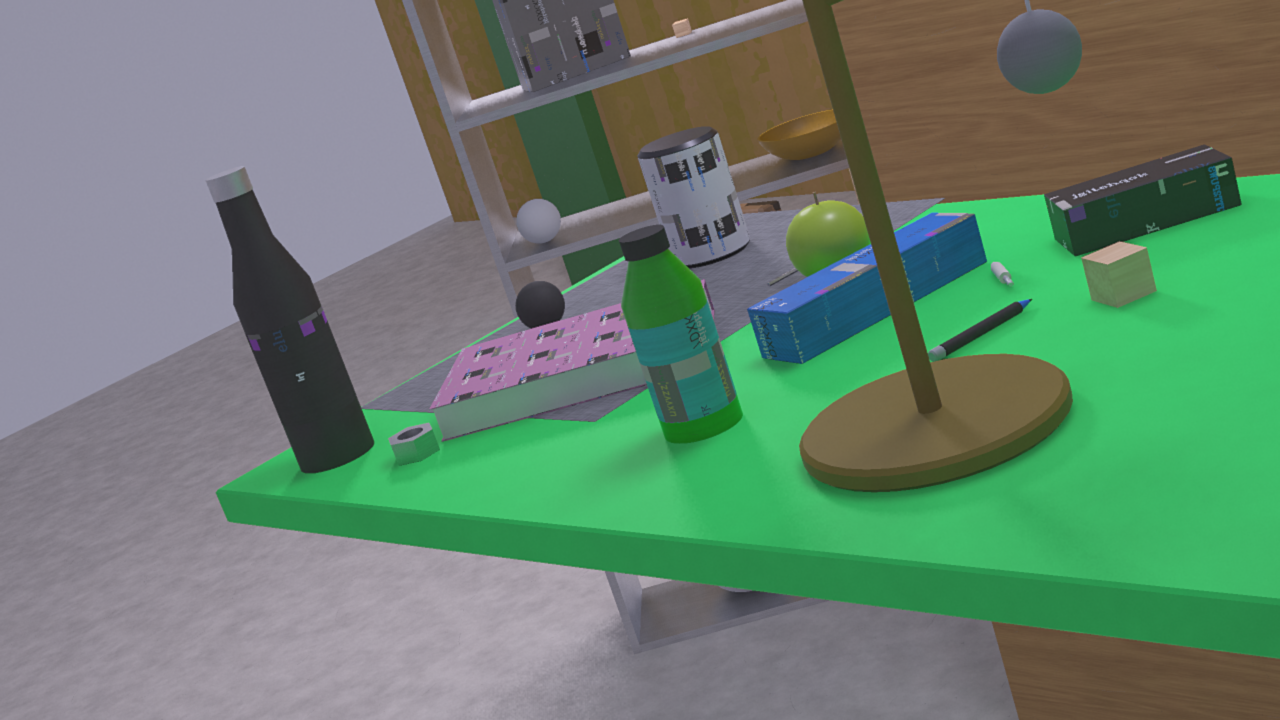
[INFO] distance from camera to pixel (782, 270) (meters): 1.36
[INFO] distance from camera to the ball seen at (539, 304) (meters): 1.39
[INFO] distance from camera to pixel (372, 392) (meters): 4.59
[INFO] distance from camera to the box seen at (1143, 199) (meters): 1.14
